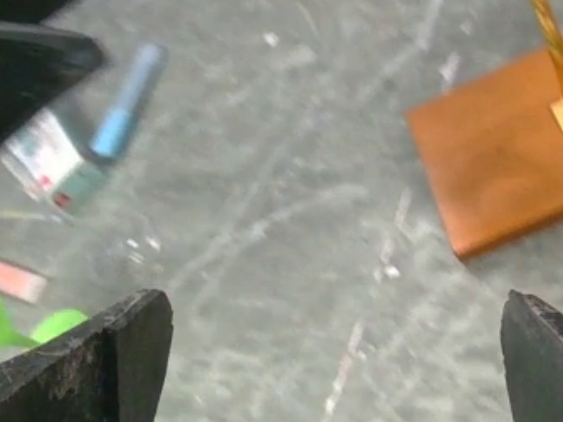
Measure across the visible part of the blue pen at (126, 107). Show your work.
True size ~ 12.2 cm
Edges: (101, 158), (157, 46)
Size in the image = sqrt((157 - 101)**2 + (158 - 46)**2) = 125 px
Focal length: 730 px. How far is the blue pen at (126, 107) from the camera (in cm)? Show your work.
Distance = focal length * true size / size in the image = 730 * 12.2 / 125 = 71.2 cm
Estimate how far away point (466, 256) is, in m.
0.47
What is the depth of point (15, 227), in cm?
68.3
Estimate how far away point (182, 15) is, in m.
0.71
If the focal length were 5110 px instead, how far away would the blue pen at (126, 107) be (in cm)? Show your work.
Distance = focal length * true size / size in the image = 5110 * 12.2 / 125 = 498.7 cm
